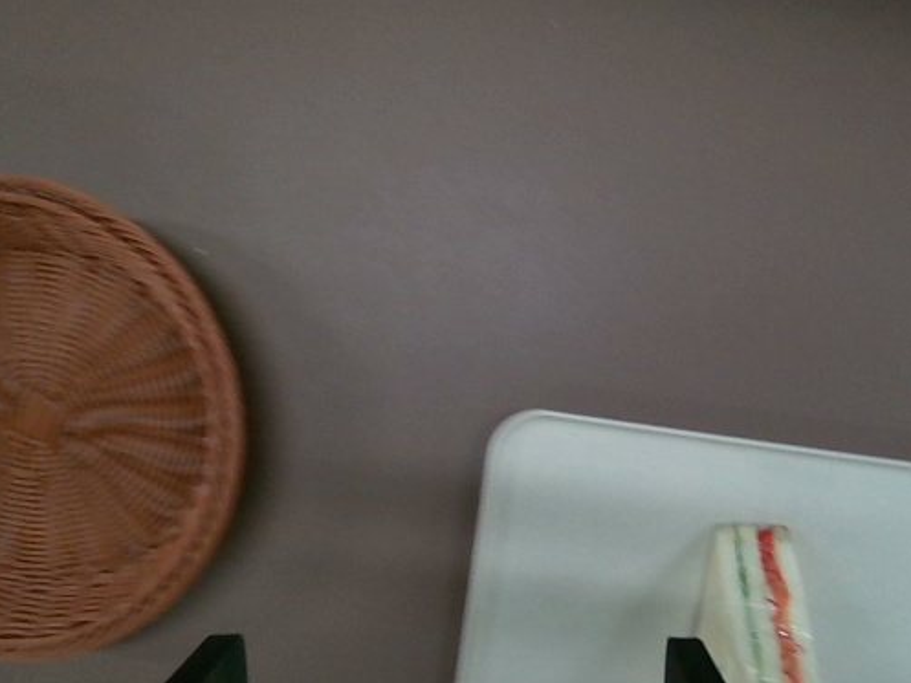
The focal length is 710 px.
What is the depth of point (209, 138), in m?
0.46
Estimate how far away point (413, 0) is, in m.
0.45
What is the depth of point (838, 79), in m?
0.45
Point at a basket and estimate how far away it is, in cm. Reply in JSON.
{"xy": [83, 416], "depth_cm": 46.0}
